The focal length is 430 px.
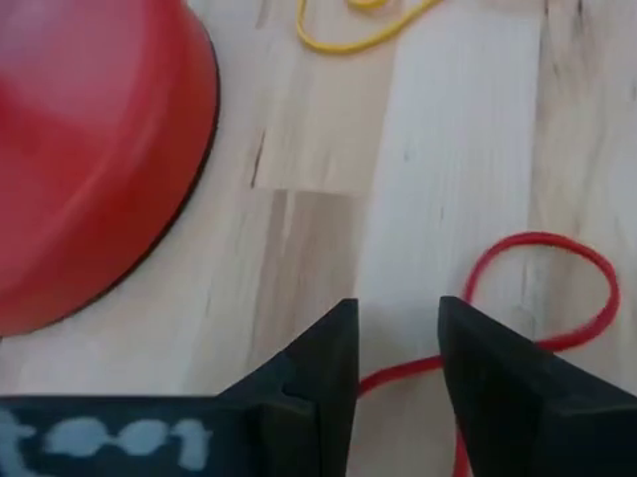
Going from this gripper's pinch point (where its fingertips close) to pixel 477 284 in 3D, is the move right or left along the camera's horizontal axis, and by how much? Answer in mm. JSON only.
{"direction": "right", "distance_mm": 20}

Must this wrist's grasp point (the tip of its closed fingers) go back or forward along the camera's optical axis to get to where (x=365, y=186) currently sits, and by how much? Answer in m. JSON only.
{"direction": "forward", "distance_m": 0.019}

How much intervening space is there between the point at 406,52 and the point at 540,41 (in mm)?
41

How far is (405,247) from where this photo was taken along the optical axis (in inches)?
4.64

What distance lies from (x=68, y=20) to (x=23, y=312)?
0.091m

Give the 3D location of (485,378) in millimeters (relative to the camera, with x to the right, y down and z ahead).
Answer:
(30, 25, 74)

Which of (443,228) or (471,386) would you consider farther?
(443,228)

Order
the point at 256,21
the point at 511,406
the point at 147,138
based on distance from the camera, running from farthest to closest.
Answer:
1. the point at 256,21
2. the point at 147,138
3. the point at 511,406

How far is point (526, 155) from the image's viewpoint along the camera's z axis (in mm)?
115

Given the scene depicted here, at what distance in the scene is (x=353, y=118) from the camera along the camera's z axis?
0.135m

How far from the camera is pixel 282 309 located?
12.3cm

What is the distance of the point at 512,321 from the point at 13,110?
0.508 feet

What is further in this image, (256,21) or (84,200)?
(256,21)

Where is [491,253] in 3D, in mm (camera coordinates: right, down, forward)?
(46, 4, 109)

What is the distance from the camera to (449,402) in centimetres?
10.3

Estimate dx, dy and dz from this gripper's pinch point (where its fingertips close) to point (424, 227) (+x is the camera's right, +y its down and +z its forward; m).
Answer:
(0.008, -0.023, 0.010)

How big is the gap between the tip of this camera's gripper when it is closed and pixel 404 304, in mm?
6

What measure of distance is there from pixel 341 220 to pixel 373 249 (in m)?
0.013

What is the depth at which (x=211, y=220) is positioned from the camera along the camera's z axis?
0.457 feet

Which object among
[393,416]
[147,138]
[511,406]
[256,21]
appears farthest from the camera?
[256,21]

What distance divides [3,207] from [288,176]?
0.260 ft

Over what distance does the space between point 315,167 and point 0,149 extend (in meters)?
0.091

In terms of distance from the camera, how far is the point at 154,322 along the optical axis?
13.5 centimetres

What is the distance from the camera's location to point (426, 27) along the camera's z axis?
0.137 m

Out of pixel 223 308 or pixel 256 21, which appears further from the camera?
pixel 256 21

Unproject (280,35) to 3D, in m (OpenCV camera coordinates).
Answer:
(-0.013, -0.072, 0.154)

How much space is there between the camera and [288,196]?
5.26 inches
